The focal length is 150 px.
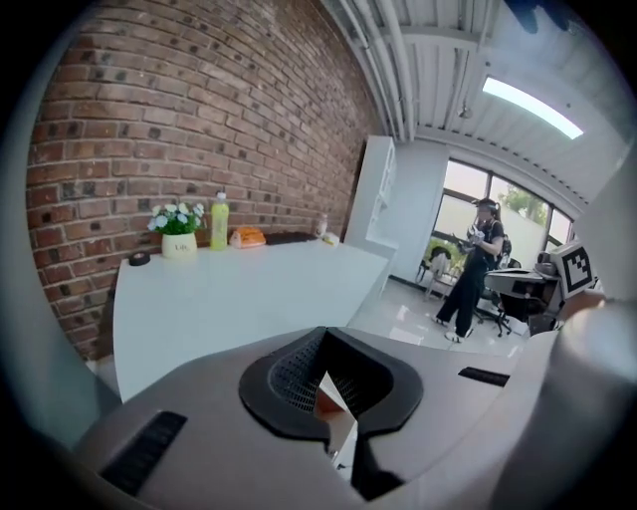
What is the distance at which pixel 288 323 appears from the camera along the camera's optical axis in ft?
0.961

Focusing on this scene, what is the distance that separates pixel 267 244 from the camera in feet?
2.376

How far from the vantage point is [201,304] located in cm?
26.4

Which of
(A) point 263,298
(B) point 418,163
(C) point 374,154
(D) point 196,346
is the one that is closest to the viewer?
(D) point 196,346

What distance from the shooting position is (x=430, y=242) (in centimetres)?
253.4

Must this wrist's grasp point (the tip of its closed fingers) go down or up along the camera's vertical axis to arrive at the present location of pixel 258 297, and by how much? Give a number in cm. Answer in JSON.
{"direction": "down", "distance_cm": 5.3}

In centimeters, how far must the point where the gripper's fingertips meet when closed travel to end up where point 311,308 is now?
26.3

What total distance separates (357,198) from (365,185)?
0.165m

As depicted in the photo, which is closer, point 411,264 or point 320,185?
point 320,185

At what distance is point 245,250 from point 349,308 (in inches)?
18.86

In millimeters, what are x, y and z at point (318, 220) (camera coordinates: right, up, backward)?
(-28, 284, -1256)

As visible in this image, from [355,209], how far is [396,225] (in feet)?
4.250

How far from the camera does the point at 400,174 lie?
7.512 feet

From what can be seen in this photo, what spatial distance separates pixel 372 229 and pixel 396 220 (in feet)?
3.521

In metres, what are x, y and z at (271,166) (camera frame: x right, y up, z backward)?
(-0.262, 0.449, -0.690)

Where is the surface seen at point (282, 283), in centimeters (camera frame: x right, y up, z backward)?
(-11.9, -8.8, -43.5)

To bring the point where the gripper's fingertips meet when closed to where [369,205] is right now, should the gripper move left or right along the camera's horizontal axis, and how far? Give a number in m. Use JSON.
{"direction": "right", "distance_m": 0.502}

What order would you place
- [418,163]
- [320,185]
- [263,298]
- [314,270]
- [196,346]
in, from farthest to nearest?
[418,163] > [320,185] > [314,270] > [263,298] > [196,346]

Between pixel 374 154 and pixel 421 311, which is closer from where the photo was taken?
pixel 374 154

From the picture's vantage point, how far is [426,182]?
7.004ft

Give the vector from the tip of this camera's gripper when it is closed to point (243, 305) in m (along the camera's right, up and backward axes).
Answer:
(-0.185, -0.062, -0.196)

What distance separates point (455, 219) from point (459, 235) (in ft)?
1.028

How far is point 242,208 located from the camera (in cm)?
64.6

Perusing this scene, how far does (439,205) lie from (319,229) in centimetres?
258.8

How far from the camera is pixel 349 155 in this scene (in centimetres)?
131.9

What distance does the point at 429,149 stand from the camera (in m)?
1.973

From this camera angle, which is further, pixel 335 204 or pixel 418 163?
pixel 418 163
